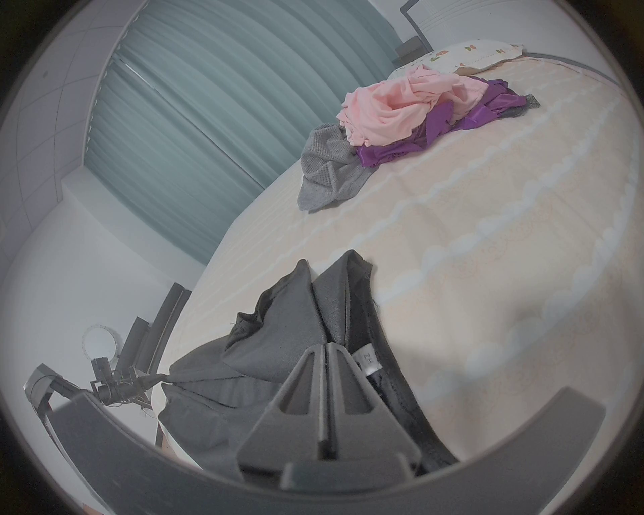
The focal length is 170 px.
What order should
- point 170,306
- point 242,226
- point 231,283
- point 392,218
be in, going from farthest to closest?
point 170,306 > point 242,226 > point 231,283 > point 392,218

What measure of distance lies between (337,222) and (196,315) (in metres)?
0.588

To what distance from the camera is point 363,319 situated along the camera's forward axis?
0.125m

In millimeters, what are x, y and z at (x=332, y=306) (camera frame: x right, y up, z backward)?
(9, -38, -132)

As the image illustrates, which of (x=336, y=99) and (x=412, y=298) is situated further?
(x=336, y=99)

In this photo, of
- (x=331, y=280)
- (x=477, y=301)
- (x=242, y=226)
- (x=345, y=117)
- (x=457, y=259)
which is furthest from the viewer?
(x=242, y=226)

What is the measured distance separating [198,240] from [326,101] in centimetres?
210.6

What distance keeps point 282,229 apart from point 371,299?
29.8 cm

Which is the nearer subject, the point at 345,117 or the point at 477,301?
the point at 477,301

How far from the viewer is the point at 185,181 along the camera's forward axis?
1.376 m

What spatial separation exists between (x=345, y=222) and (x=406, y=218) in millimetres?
87

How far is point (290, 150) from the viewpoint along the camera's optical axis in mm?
1213

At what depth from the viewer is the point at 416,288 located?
120 mm

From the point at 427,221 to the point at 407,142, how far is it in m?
0.168

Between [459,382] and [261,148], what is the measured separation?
157.6 centimetres

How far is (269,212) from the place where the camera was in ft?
1.982

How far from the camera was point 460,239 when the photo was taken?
0.373 feet

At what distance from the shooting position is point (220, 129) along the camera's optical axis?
107.0 centimetres

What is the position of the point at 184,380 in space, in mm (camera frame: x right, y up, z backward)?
(-297, -265, -266)

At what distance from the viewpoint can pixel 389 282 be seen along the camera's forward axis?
0.139m

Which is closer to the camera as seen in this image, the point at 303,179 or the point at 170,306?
the point at 303,179

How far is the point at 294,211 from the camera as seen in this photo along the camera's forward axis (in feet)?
1.341

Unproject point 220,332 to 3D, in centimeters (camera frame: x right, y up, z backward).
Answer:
(-20.1, -14.9, -30.0)
